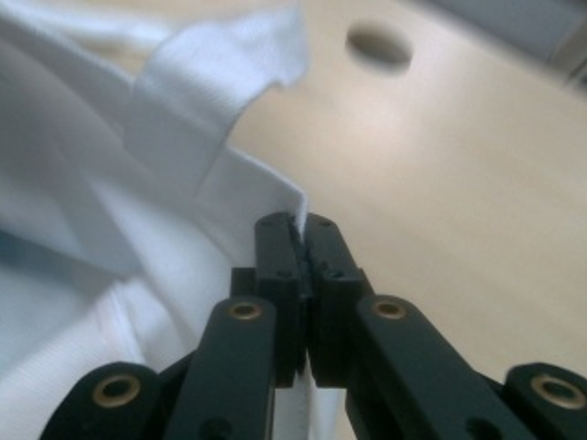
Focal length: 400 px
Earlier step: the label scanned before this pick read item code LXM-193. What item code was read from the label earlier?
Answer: The item code read earlier was LXM-193.
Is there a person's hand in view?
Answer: No, there is no hand in view.
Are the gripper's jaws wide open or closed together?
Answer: The jaws are closed together, pinching the edge of the white item.
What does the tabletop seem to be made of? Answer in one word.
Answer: Wood
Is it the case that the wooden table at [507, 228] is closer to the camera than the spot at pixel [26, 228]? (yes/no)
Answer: no
